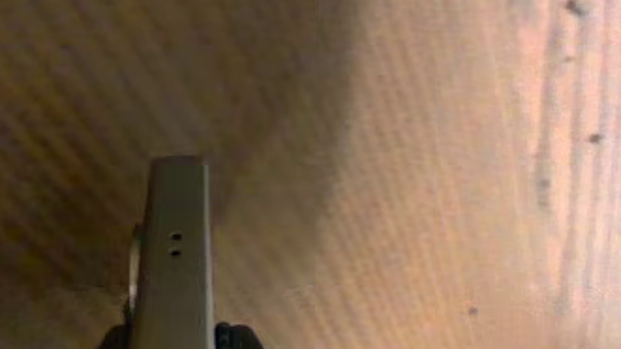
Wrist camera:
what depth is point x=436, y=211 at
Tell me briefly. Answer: About 17.1 centimeters from the camera.
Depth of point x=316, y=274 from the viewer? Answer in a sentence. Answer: Point x=316, y=274 sits about 14.5 centimeters away.
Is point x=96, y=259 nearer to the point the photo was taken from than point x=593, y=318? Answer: yes
